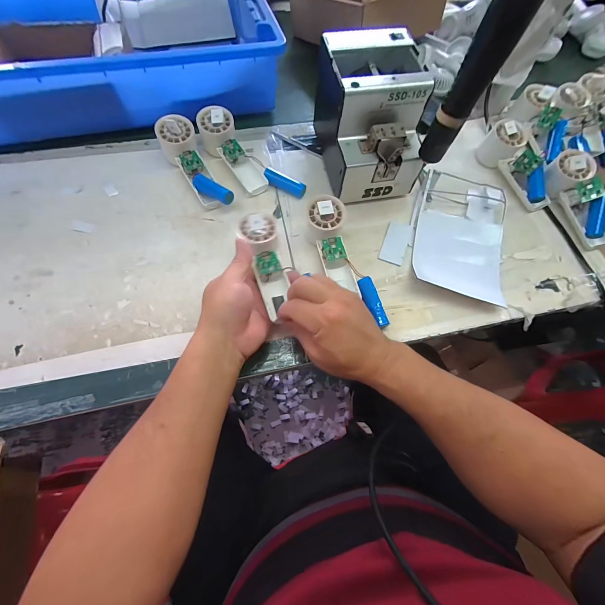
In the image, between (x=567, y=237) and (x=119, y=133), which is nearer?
(x=567, y=237)

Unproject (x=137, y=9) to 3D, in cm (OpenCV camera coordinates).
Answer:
(-34.0, -60.4, 59.0)

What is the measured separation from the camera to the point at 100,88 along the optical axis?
0.439 meters

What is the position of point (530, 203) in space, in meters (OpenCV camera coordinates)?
(0.370, -0.160, 0.465)

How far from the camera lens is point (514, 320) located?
404 mm

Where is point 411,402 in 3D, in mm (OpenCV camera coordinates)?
(109, 100, 285)

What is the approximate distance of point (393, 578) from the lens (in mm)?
228

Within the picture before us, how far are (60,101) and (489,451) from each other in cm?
72.9

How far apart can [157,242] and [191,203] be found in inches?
3.27

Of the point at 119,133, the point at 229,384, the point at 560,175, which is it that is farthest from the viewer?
the point at 119,133

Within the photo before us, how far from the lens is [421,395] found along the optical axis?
279 mm

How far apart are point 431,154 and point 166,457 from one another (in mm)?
452

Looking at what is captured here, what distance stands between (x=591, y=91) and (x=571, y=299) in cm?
42.2

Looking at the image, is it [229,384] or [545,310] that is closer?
[229,384]

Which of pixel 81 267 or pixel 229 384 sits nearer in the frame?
pixel 229 384

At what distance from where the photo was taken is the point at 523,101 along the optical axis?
0.517 metres

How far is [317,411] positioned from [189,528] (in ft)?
2.624

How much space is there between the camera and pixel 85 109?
46.3 cm

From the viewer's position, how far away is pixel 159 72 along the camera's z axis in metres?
0.438

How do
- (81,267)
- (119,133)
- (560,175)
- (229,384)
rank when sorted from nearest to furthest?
(229,384) < (81,267) < (560,175) < (119,133)

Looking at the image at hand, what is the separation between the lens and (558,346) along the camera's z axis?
1111 millimetres

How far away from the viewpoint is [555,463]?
0.247 m

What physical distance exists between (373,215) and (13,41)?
0.681 meters
